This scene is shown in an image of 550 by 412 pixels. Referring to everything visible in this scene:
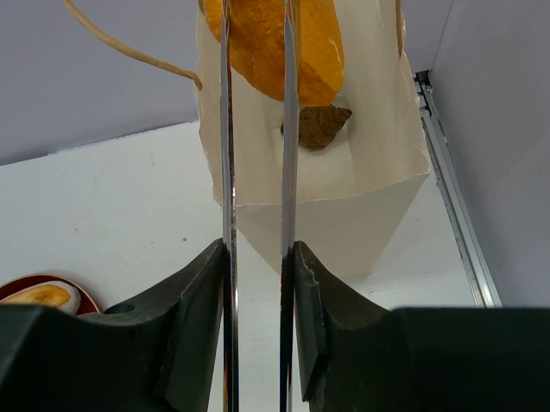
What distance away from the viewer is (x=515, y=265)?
0.406 meters

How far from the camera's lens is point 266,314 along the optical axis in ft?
1.536

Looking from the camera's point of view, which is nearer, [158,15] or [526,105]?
[526,105]

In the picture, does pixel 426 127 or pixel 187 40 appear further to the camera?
pixel 426 127

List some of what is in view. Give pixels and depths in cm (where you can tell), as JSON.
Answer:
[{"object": "bag", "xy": [344, 206]}, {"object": "bread", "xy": [266, 42], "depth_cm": 14.9}, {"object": "brown bun", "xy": [316, 125], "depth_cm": 49.2}]

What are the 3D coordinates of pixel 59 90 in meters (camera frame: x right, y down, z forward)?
(-0.336, -0.181, 0.524)

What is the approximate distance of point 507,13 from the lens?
34.4cm

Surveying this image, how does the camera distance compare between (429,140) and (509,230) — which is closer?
(509,230)

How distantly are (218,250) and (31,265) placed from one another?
60.4 cm

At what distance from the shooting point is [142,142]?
621 millimetres

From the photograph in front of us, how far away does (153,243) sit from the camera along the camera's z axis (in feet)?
1.783

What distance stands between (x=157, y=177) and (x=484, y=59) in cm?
50.5

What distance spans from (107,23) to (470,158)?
0.517 meters

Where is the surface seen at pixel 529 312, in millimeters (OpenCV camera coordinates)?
(26, 11, 34)

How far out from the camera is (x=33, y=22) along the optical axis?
1.383 feet

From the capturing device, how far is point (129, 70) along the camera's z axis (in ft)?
1.654

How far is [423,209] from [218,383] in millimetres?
370

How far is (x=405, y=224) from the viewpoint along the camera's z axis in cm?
47.7
